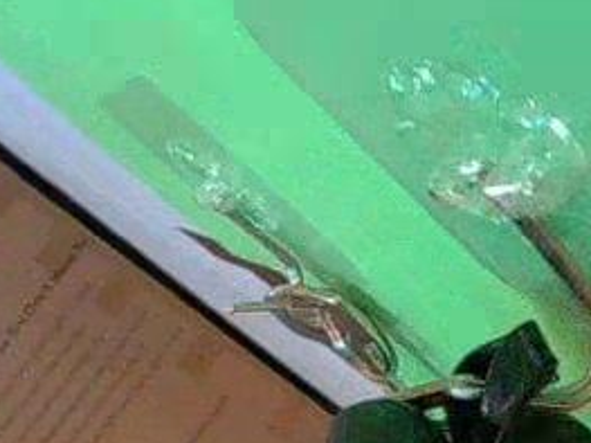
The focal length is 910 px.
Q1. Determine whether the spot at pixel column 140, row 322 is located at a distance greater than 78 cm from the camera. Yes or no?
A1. No

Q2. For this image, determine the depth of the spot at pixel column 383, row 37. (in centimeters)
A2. About 8.0 cm

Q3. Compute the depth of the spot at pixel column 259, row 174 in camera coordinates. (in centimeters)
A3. About 13.7 cm

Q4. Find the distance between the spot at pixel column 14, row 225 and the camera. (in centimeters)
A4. About 58.2 cm

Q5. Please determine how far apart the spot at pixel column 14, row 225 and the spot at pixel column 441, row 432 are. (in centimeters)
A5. About 53.6 cm

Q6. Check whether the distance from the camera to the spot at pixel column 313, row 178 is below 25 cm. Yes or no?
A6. Yes

